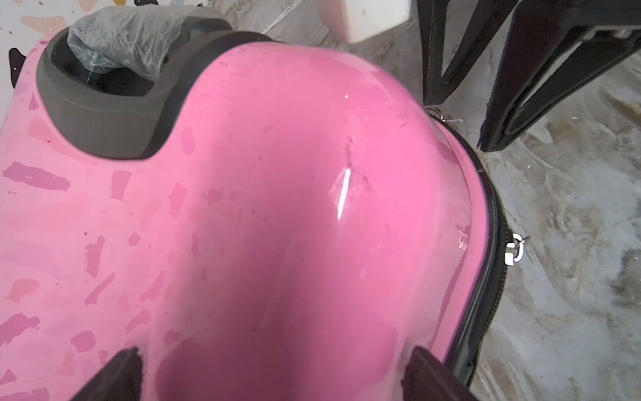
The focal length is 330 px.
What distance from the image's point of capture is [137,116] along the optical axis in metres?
0.120

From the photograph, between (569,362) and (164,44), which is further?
(569,362)

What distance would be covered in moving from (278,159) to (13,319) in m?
0.154

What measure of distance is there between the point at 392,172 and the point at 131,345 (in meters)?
0.110

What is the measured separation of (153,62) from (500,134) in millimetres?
169

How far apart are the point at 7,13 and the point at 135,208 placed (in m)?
0.408

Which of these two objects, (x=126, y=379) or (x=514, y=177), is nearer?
(x=126, y=379)

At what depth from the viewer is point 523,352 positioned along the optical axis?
253 millimetres

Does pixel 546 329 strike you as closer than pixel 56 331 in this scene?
No

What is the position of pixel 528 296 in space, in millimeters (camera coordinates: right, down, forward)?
(141, 60, 256)

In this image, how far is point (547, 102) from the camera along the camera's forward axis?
160 mm

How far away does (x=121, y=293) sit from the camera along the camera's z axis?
127mm

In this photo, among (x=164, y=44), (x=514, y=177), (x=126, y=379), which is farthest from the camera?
(x=514, y=177)

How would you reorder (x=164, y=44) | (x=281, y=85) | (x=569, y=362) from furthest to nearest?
(x=569, y=362)
(x=164, y=44)
(x=281, y=85)

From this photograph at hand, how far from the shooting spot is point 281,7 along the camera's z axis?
0.418m

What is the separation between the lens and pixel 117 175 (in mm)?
130

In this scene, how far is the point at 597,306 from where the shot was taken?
239 millimetres

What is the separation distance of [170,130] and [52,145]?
0.075 metres

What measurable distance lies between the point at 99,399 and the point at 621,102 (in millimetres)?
322

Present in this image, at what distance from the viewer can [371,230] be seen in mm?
91

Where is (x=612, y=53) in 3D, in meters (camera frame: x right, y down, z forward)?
(0.120, -0.058, 0.153)

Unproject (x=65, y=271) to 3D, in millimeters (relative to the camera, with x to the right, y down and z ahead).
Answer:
(-117, 31, 137)

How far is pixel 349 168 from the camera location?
9.2cm
